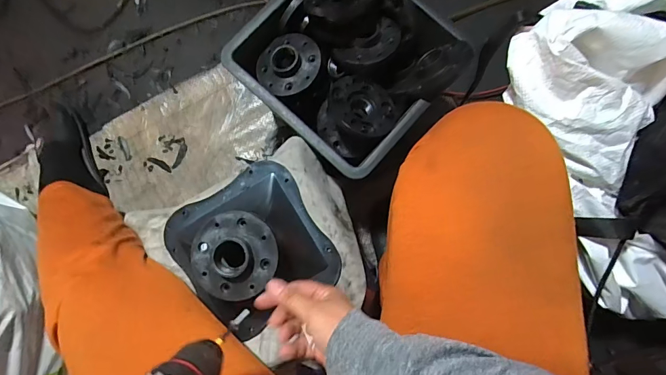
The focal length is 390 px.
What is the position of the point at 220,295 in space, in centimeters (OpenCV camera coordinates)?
(-12.4, 11.8, 42.6)

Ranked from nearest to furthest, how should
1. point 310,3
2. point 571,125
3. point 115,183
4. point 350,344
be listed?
point 350,344 → point 571,125 → point 310,3 → point 115,183

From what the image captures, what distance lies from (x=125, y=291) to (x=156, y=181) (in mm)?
382

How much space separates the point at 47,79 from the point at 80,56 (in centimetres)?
7.9

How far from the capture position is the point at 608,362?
701mm

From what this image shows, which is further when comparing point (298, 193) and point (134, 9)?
point (134, 9)

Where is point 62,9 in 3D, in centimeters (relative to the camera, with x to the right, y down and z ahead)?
(-56.3, -37.0, 80.8)

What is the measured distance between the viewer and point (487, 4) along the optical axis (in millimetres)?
772

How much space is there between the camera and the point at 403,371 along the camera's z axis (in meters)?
0.320

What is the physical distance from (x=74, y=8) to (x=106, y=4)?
0.068m

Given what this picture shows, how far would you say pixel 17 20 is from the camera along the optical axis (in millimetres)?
823

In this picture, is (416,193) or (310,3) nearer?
(416,193)

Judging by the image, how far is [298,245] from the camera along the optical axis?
484mm

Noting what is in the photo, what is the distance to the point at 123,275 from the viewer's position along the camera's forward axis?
1.485 ft

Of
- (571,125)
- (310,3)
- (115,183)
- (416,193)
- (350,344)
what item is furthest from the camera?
(115,183)

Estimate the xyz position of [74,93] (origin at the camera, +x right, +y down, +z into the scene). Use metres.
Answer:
(-0.528, -0.192, 0.795)

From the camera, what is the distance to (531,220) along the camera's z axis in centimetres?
33.2

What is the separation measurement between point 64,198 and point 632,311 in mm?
884

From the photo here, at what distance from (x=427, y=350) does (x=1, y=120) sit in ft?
3.086

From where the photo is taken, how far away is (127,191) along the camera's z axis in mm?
778

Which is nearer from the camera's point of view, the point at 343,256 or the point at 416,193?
the point at 416,193

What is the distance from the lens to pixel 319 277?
1.565 feet

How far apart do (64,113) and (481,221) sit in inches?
31.07
